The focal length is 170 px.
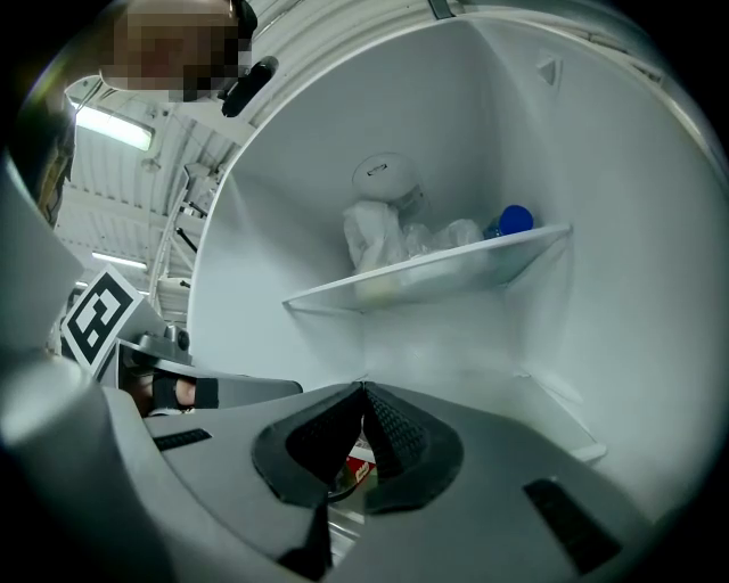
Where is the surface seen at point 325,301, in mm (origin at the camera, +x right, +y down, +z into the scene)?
(-83, 18, 361)

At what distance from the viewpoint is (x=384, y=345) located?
1.532ft

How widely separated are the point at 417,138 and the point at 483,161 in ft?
0.450

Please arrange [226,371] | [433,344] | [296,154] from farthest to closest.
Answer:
[433,344] → [296,154] → [226,371]

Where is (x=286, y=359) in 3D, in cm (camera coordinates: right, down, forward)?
(-13.5, 11.5, 27.4)

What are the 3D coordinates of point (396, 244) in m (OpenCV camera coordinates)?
(0.062, -0.092, 0.316)

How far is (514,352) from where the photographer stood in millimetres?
303

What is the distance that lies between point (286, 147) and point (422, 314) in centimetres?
45.5

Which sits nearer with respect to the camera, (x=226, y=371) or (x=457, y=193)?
(x=226, y=371)

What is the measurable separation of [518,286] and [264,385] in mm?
403

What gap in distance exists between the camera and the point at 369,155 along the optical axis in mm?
242

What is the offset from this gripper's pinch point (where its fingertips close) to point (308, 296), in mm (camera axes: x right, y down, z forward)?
(-82, -47, 159)

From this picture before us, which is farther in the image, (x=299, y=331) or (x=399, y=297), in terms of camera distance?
(x=399, y=297)

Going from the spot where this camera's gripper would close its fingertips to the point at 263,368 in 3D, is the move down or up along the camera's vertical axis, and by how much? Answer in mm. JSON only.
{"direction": "down", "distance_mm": 64}

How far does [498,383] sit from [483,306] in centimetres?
18.0

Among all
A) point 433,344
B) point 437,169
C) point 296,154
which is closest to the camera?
point 296,154

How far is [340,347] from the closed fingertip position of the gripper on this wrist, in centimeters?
30.9

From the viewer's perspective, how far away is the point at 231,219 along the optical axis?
8.91 inches

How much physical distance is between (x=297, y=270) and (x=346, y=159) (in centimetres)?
22.5

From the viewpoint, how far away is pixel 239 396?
79 mm

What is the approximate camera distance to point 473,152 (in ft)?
0.723

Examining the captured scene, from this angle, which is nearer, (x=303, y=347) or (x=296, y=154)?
(x=296, y=154)

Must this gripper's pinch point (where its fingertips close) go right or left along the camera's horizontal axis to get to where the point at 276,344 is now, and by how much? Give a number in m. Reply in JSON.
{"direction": "left", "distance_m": 0.140}

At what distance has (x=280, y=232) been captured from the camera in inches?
12.21

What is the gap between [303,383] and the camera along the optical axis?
29.1cm

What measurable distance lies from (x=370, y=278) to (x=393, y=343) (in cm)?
29.8

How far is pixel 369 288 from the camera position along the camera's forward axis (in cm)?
32.9
